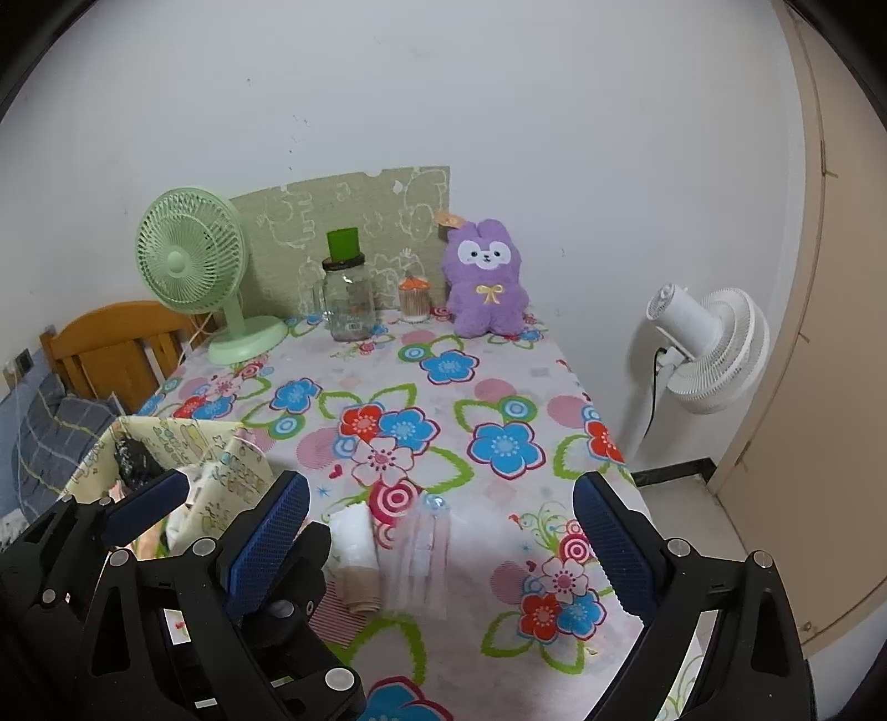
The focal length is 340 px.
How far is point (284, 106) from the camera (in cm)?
44.0
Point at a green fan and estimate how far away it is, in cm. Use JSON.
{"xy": [192, 254], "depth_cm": 38.1}
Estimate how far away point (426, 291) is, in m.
0.60
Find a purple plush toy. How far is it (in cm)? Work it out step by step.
Location: (482, 259)
Endpoints: (449, 283), (518, 275)
Size in pixels = √((518 − 449)² + (283 − 275)²) = 69 px
True size ≈ 11.9 cm
Distance from the camera = focal length × true size ÷ size in pixels = 340 × 11.9 ÷ 69 = 58.6 cm
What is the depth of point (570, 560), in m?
0.23
